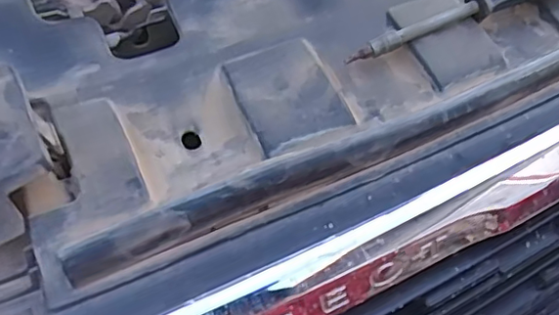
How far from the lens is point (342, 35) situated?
0.338m

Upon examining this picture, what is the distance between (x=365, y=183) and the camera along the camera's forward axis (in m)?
0.282

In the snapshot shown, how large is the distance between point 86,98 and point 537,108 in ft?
0.791

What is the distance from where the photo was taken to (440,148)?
0.294 metres

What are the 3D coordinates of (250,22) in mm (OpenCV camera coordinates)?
(-15, -78, 344)

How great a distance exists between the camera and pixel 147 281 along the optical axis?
0.852ft

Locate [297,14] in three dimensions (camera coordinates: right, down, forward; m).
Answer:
(0.012, -0.085, 0.346)

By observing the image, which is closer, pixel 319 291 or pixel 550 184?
pixel 319 291

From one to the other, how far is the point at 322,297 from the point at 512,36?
21.2cm

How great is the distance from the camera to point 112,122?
0.303 m

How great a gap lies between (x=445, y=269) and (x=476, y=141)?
2.78 inches

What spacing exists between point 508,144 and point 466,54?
0.205 ft

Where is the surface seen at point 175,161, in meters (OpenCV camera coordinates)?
(-0.049, 0.002, 0.300)

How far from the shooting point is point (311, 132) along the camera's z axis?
30.0 cm

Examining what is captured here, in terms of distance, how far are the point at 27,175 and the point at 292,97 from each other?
12.6cm

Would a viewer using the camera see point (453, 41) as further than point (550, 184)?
Yes

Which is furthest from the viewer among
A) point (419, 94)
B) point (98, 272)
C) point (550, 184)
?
point (419, 94)

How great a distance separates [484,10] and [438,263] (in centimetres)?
15.8

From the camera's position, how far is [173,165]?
11.77 inches

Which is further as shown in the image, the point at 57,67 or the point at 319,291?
the point at 57,67

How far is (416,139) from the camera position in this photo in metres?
0.290

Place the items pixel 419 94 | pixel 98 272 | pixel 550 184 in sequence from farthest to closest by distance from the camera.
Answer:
pixel 419 94, pixel 550 184, pixel 98 272

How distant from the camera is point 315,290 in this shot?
258 mm
